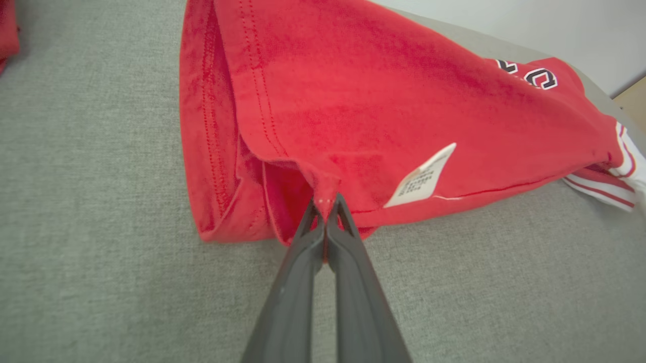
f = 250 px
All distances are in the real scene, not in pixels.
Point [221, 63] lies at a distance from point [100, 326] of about 12.9 centimetres.
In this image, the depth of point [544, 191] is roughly 18.9 centimetres.
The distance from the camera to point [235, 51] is 12.9 centimetres.
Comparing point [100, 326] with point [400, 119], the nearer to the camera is point [100, 326].
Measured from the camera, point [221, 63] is 13.4 centimetres away.
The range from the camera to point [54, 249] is 9.1 centimetres.
